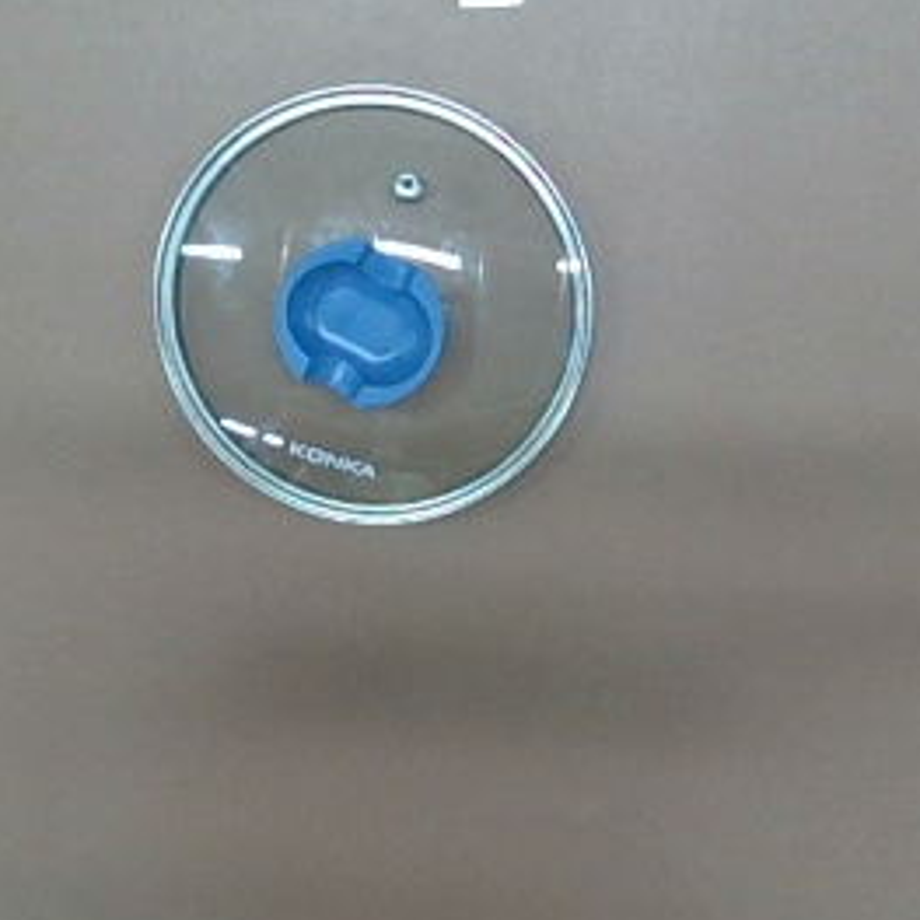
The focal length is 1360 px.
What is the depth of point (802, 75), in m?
0.505
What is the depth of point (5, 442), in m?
0.543
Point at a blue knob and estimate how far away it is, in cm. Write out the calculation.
Location: (362, 313)
Edge pixels: (284, 283), (440, 361)
Size in pixels = sqrt((440 - 284)**2 + (361 - 283)**2) = 174 px
Physical size ~ 6.6 cm
Depth = focal length * physical size / size in pixels = 1360 * 6.6 / 174 = 51.6 cm
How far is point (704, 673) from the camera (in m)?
0.575
